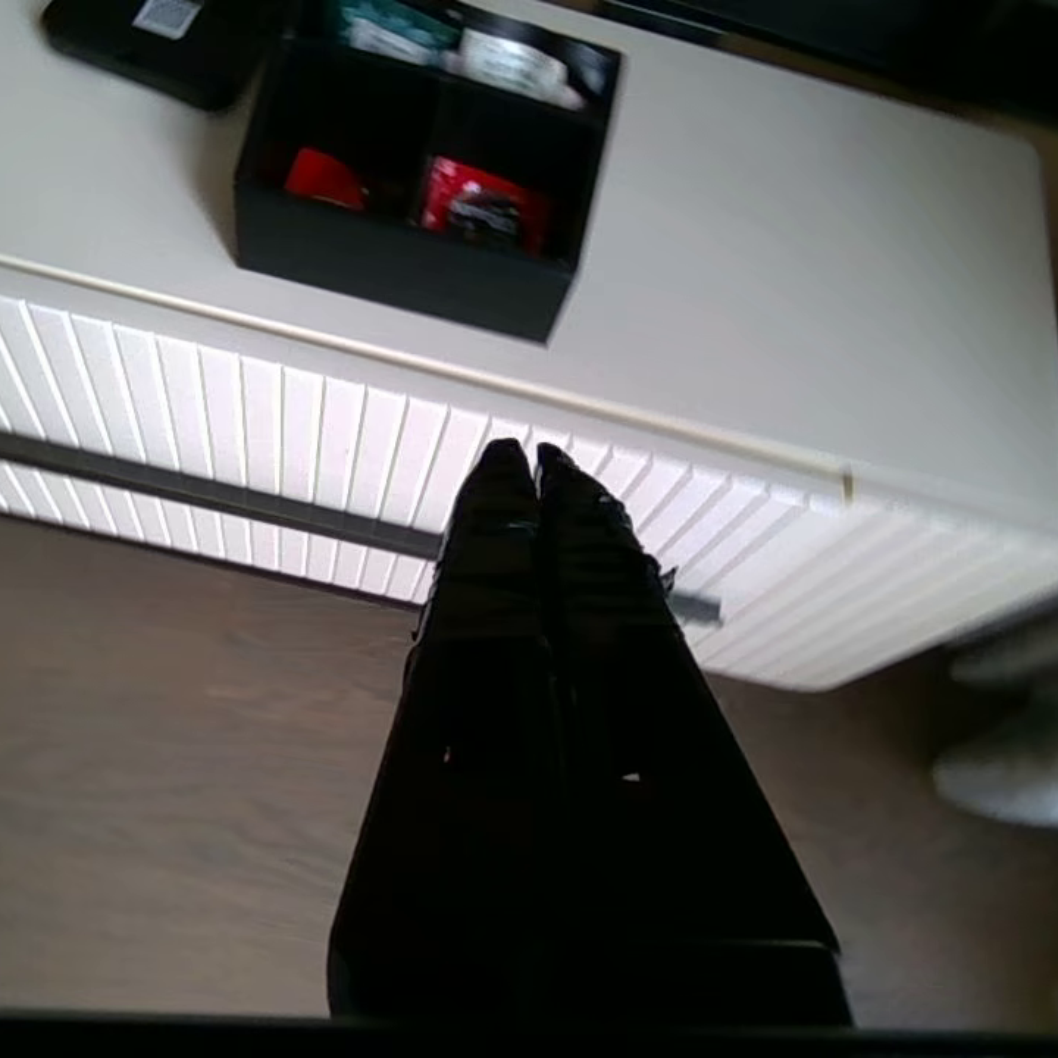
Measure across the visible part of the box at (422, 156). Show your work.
Physical size ≈ 11.3 cm
Edges: (387, 303), (444, 70)
Apparent size = √((444 - 387)² + (303 - 70)²) = 240 px
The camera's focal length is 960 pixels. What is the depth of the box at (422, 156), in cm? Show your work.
Depth = focal length · physical size / apparent size = 960 · 11.3 / 240 = 45.2 cm
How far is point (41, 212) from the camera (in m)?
0.473
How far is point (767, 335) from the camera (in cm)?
51.6
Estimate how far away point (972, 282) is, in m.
0.563
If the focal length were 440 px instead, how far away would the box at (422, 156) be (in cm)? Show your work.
Depth = focal length · physical size / apparent size = 440 · 11.3 / 240 = 20.7 cm
